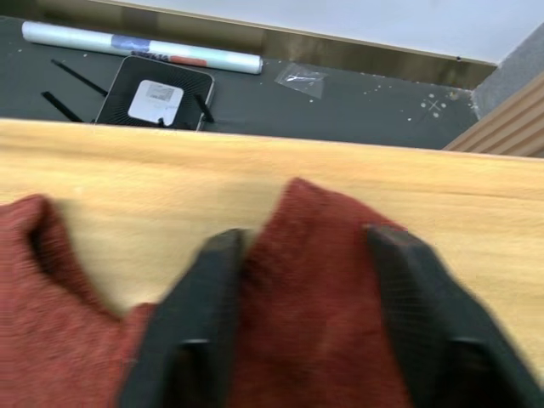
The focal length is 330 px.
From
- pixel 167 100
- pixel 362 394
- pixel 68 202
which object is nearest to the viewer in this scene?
pixel 362 394

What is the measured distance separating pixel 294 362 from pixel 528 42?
0.915m

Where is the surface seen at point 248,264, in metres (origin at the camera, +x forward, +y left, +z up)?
(0.097, 0.007, -0.019)

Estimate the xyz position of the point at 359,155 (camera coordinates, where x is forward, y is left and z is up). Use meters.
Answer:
(0.123, -0.032, 0.017)

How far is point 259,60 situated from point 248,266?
855 millimetres

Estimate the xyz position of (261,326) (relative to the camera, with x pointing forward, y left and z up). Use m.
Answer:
(0.091, 0.003, -0.035)

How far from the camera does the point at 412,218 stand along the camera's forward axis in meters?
0.113

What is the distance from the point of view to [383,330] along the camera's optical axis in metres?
0.091

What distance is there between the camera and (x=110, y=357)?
0.260 feet

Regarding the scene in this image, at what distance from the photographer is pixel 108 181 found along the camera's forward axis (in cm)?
10.8

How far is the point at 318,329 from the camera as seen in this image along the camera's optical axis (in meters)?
0.092

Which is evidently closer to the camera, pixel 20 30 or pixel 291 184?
pixel 291 184

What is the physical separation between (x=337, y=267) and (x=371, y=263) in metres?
0.010

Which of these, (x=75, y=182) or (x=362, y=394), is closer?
(x=362, y=394)

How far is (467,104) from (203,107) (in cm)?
72.3

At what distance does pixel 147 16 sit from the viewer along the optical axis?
803mm

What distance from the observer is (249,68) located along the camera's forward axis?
2.824 ft

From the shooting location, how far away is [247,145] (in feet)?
0.387

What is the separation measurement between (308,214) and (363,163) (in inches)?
1.32

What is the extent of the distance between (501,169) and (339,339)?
0.090 m

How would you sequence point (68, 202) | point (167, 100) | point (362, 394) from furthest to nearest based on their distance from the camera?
point (167, 100) → point (68, 202) → point (362, 394)

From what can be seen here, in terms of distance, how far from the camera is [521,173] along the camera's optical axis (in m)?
0.124
